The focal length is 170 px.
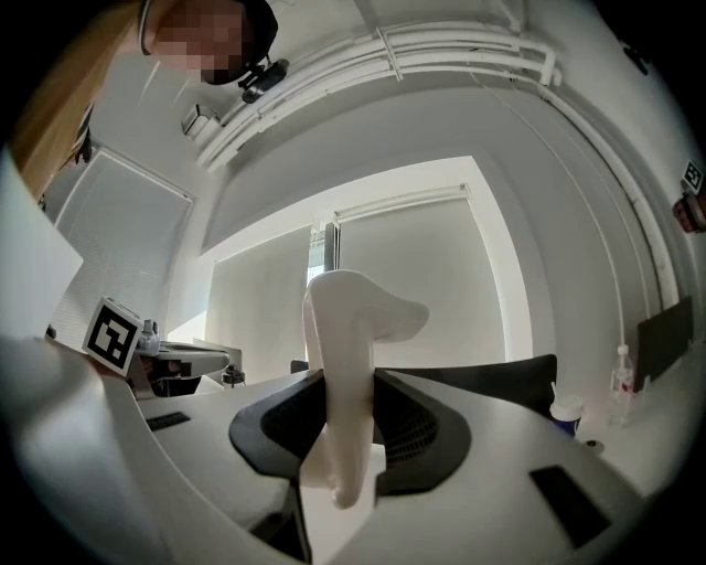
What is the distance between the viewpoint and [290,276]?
36.15 inches

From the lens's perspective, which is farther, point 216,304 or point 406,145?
point 216,304

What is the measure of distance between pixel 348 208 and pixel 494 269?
774mm

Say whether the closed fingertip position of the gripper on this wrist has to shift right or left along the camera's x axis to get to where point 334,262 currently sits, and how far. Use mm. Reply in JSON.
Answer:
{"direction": "left", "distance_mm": 84}

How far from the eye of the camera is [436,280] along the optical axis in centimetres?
63.5

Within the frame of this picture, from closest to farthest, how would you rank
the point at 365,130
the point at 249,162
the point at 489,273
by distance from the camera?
1. the point at 489,273
2. the point at 365,130
3. the point at 249,162

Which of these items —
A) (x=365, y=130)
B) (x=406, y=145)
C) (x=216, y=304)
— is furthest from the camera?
(x=216, y=304)

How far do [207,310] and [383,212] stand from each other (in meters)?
1.709

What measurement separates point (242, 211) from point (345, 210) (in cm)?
86.9

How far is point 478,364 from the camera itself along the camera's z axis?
1.617 feet

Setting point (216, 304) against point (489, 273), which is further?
point (216, 304)

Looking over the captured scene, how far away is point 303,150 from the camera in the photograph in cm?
100.4

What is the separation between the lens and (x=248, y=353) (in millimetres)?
922

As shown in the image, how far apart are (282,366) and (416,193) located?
1.134 metres

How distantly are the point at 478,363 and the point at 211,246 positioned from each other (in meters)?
1.973

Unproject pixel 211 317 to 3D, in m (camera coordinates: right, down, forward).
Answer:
(-1.267, 0.281, 1.222)

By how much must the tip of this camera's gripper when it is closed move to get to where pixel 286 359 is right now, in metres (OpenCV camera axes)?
(-0.338, 0.331, 0.692)

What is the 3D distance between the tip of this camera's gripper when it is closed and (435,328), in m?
0.597

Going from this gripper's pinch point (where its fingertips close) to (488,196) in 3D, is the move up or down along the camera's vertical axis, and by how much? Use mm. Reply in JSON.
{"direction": "up", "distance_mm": 392}

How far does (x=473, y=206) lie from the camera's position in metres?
0.631

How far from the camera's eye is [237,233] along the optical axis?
102.6cm

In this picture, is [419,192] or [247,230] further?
[247,230]

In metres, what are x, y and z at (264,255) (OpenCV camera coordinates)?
(-0.614, -0.213, 1.073)

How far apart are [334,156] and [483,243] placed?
36.01 inches

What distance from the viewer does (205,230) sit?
1.360 metres

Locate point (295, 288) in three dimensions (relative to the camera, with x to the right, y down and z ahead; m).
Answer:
(-0.312, 0.014, 0.883)

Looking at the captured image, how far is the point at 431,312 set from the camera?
610mm
